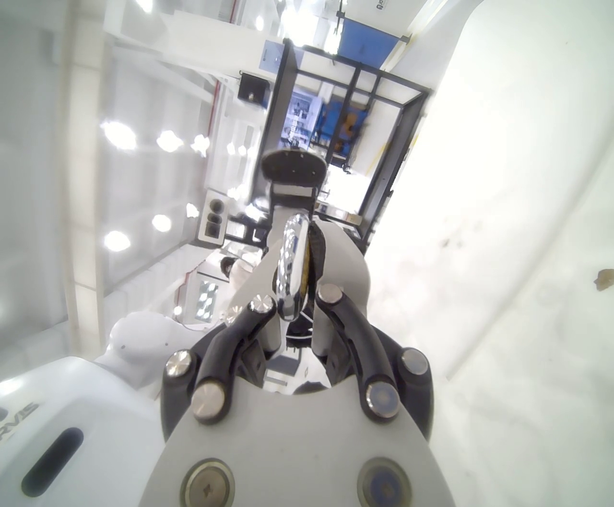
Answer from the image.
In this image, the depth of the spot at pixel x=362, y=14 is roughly 153 in.
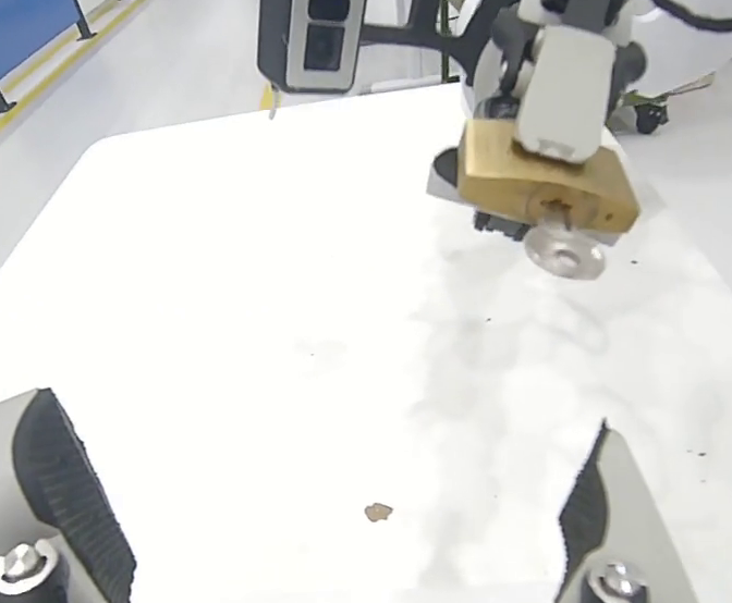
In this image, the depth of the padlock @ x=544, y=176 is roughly 5 in.
